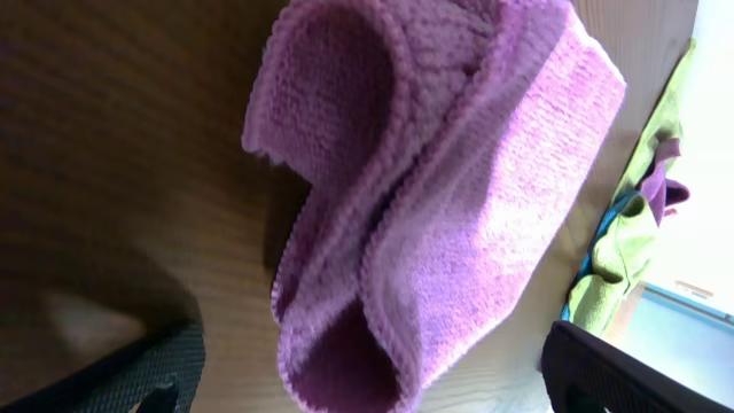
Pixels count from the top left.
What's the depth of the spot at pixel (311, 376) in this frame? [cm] 8.9 centimeters
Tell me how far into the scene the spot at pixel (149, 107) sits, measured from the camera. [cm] 7.3 centimeters
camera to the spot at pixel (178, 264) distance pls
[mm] 89 millimeters
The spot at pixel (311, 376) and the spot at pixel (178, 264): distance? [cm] 4.2 centimeters
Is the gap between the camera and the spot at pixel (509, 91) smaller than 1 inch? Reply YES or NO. NO
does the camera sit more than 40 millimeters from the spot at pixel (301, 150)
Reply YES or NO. YES
